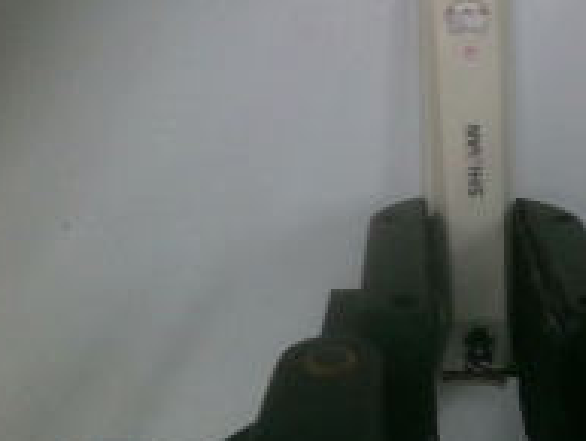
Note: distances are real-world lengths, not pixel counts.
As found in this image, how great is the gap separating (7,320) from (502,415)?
8.2cm

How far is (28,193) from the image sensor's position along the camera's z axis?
0.386 feet

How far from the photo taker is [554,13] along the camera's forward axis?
11.1cm

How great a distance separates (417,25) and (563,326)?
0.06 m

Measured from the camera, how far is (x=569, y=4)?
111mm

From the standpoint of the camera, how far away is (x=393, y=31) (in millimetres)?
114

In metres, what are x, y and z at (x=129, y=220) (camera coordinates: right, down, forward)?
(-0.026, 0.000, 0.115)

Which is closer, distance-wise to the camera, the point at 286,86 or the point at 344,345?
the point at 344,345

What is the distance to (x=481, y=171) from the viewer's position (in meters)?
0.09

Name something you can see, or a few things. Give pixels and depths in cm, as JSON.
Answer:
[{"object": "cream nail clipper", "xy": [466, 138], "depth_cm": 9.2}]

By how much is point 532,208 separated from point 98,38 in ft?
0.26

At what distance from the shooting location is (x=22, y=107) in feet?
0.39

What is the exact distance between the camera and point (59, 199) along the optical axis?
4.60 inches

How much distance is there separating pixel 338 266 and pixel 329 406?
50 mm

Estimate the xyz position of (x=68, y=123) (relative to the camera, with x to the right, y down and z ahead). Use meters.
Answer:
(-0.037, -0.016, 0.118)

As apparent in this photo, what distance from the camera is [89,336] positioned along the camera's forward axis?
4.47 inches

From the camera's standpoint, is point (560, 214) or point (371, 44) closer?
point (560, 214)

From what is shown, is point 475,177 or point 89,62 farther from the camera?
point 89,62
